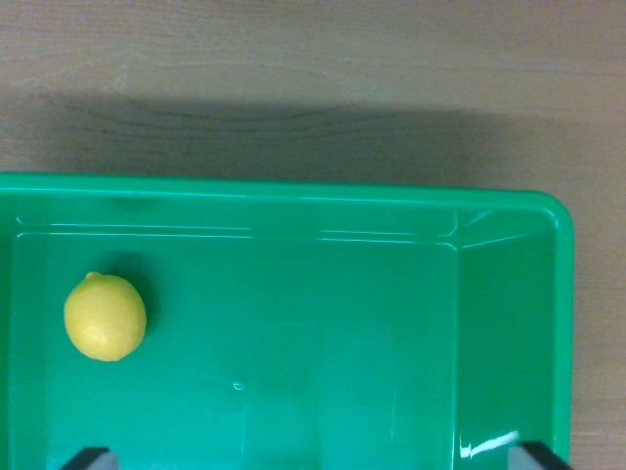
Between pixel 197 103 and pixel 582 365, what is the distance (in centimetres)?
37.2

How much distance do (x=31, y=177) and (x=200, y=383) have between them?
0.206m

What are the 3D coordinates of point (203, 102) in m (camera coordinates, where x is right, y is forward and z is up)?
(-0.088, 0.467, 0.108)

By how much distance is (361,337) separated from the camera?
1.545 ft

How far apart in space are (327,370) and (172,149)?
8.30 inches

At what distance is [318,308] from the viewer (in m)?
0.469

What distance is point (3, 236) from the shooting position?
0.446 m

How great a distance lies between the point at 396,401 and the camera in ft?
1.549

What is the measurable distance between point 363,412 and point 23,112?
1.142ft

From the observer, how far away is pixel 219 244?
46.4 cm

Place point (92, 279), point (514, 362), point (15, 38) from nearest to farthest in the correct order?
1. point (514, 362)
2. point (92, 279)
3. point (15, 38)

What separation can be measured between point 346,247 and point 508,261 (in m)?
0.125

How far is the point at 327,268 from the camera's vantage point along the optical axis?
469 mm

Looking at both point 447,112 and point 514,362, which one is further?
point 447,112

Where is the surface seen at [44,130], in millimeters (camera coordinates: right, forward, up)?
(-208, 459, 84)

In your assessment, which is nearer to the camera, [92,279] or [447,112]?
[92,279]

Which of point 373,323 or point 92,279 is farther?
point 373,323

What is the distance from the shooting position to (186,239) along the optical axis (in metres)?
0.462

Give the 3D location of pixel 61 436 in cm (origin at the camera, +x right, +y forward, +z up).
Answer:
(-19.3, 45.5, -14.7)

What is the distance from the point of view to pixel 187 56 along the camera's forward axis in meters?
0.465

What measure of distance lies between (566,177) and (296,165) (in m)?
0.218

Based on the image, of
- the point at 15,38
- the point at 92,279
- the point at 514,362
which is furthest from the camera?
the point at 15,38

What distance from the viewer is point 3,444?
449mm
